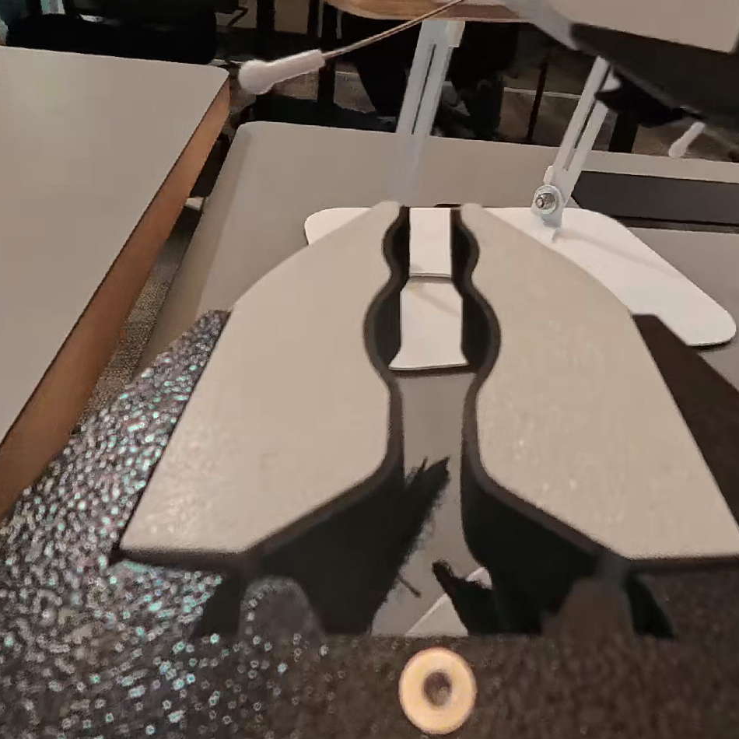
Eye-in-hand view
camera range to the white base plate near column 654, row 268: 37.6 cm
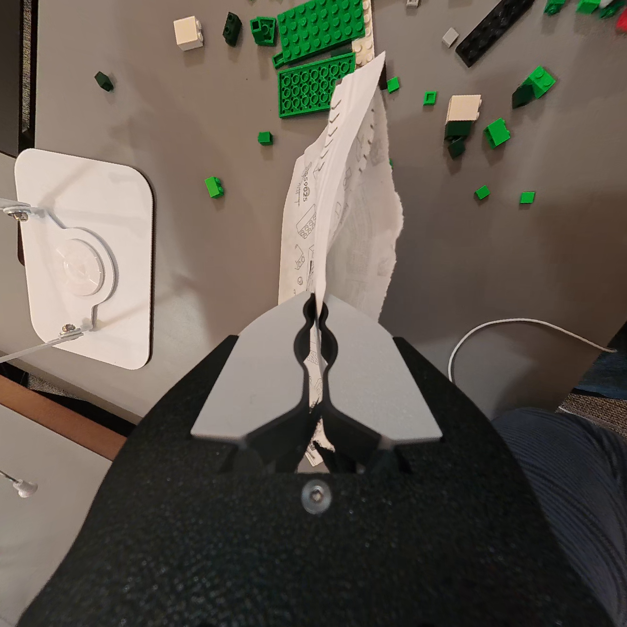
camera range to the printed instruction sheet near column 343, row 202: 11.6 cm
